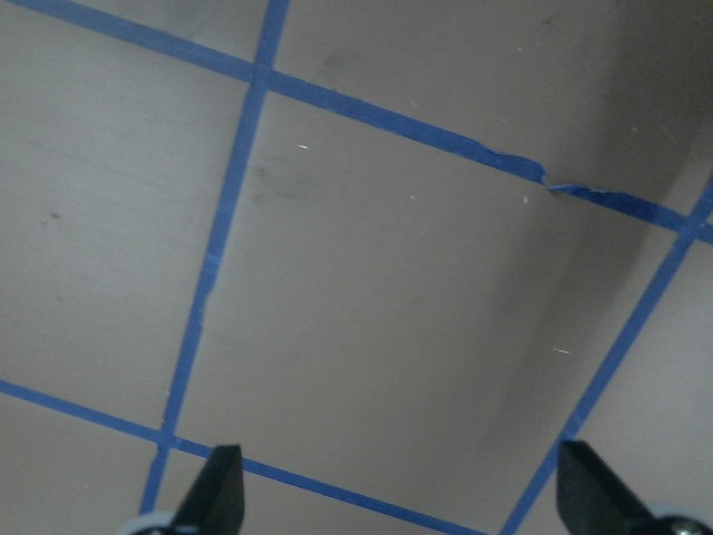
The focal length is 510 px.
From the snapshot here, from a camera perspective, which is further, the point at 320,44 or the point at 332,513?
the point at 332,513

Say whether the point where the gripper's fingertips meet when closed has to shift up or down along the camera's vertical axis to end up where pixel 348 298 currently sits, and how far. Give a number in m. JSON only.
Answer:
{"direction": "up", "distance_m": 0.040}

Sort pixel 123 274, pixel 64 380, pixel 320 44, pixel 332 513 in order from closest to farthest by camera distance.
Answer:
pixel 320 44
pixel 123 274
pixel 64 380
pixel 332 513

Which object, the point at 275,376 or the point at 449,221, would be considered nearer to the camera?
the point at 449,221

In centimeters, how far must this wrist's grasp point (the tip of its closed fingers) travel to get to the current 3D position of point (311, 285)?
15.1

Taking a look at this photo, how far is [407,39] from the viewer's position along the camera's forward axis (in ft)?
0.816

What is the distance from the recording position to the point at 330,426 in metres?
0.330

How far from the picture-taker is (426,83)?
0.255m

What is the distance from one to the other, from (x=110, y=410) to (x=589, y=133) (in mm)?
333

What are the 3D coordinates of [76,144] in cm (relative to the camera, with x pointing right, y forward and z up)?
(-15.5, 27.8, 6.5)

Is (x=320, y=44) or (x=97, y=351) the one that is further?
(x=97, y=351)

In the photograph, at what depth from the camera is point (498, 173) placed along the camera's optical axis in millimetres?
268

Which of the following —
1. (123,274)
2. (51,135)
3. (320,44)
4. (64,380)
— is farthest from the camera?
(64,380)

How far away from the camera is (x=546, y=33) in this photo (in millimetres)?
244

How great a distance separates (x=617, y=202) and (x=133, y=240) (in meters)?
0.267

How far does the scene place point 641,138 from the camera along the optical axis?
25.7cm

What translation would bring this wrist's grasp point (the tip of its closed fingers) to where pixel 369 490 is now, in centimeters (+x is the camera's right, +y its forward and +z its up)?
(-0.7, 18.6, -9.2)

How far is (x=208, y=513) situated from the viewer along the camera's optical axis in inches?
4.44

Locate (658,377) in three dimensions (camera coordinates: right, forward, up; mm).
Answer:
(173, 301, -66)

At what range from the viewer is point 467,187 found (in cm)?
27.1

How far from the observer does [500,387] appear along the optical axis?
1.021 ft

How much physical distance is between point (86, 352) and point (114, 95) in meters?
0.161

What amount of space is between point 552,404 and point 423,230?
0.135 metres

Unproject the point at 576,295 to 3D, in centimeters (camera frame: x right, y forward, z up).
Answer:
(11.9, 28.8, -1.8)

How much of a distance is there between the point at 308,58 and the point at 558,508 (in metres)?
0.219

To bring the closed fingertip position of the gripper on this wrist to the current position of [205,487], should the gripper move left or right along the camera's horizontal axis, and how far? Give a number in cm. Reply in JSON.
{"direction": "left", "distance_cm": 4.8}

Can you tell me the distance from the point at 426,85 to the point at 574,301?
144 mm
